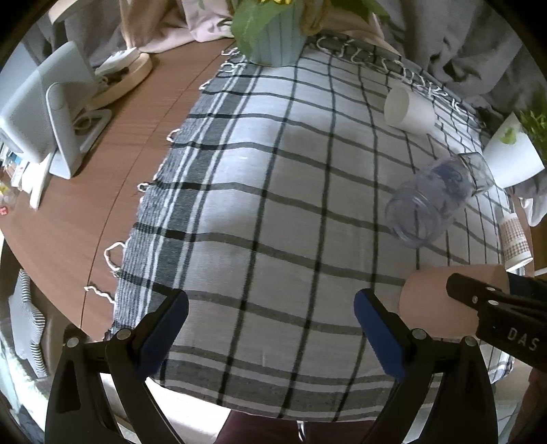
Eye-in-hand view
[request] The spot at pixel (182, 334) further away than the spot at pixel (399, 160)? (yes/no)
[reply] No
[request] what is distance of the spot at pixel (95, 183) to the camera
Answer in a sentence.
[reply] Seen from the camera, the spot at pixel (95, 183) lies at a depth of 20.8 centimetres.
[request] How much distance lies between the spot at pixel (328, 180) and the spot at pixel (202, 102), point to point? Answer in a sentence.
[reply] The distance of the spot at pixel (328, 180) from the spot at pixel (202, 102) is about 20.4 centimetres.
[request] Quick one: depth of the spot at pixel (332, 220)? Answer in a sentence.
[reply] The distance from the camera to the spot at pixel (332, 220) is 20.1 centimetres.
